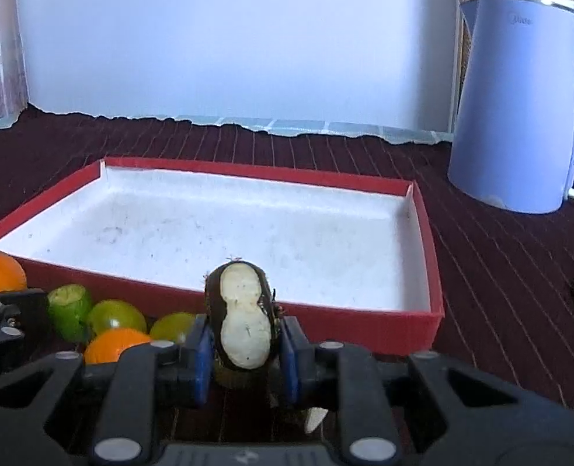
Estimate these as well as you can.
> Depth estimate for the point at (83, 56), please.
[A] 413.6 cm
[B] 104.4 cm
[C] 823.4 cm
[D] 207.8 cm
B
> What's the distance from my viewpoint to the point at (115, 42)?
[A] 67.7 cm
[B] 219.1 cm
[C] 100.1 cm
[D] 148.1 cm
C
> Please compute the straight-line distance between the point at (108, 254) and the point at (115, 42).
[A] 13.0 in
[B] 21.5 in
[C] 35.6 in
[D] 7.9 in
C
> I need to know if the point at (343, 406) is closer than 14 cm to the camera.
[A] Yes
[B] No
A
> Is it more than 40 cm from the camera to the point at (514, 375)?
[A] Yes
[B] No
B
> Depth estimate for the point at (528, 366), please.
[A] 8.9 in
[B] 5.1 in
A
